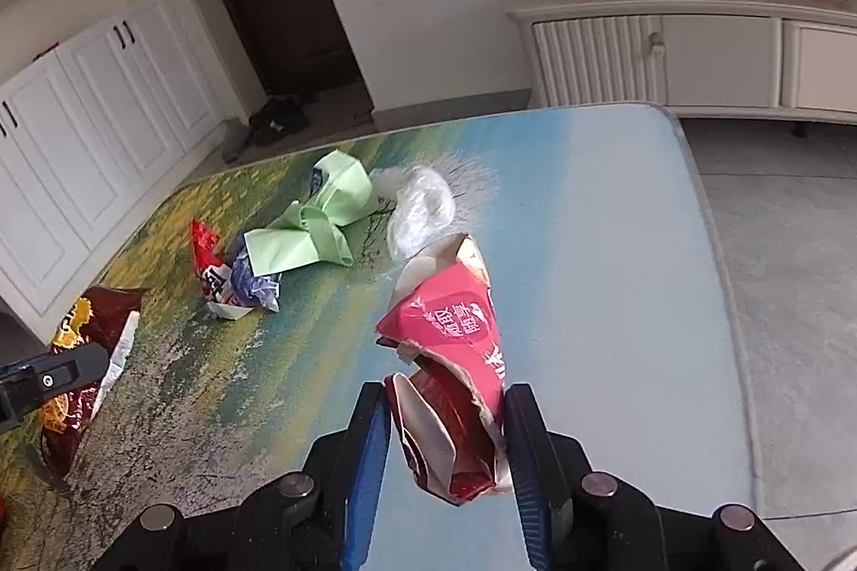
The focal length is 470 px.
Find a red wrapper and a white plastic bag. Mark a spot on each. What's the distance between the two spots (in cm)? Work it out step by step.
Red wrapper: pixel (446, 410), depth ≈ 11.0 cm
White plastic bag: pixel (425, 208), depth ≈ 27.4 cm
Gap across the image ≈ 7.5 cm
Depth gap = 27.4 − 11.0 = 16.4 cm
Distance = √(gap across the image² + depth gap²) = √(7.5² + 16.4²) = 18.0 cm
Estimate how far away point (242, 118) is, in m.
2.21
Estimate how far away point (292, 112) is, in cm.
194.8
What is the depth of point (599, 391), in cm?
18.4
